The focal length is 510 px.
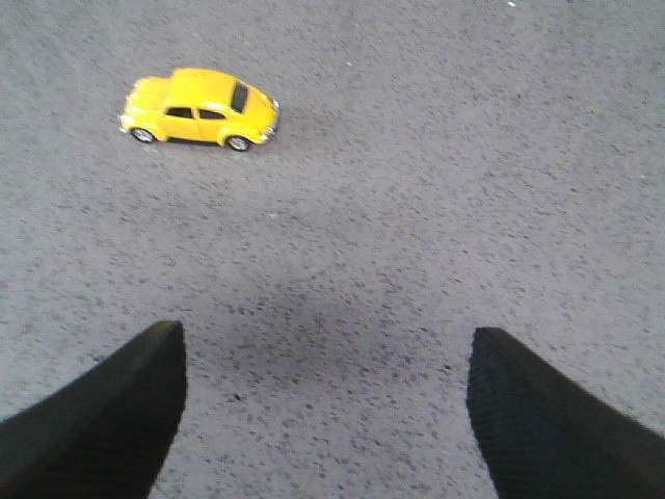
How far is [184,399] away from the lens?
4.61 inches

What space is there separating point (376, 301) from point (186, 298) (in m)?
0.116

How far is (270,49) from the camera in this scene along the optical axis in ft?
1.372

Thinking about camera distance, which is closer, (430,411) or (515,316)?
(430,411)

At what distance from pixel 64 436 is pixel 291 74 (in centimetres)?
36.9

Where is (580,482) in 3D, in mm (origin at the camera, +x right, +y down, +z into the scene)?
(34, 33, 70)

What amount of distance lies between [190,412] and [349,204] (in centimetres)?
16.1

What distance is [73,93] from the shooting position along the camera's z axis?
0.401 m

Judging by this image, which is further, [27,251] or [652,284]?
[27,251]

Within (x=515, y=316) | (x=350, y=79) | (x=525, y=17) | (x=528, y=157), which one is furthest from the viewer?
(x=525, y=17)

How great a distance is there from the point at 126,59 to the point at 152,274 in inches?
7.88

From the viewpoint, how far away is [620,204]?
339mm

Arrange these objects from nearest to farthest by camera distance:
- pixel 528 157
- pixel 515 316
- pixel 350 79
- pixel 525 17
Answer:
pixel 515 316
pixel 528 157
pixel 350 79
pixel 525 17

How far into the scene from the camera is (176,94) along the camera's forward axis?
346mm

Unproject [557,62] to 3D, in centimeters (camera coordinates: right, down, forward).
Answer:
(17.8, -13.6, 40.3)

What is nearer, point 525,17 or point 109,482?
point 109,482

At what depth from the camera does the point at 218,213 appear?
13.51 inches

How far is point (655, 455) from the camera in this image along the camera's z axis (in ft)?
0.221

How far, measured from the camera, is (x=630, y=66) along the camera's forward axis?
0.401 meters

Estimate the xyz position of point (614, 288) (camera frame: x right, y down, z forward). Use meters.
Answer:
(0.172, 0.031, 0.310)

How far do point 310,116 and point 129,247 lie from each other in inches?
6.24

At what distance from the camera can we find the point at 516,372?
0.091 metres

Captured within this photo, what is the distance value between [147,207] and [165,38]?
0.545 ft
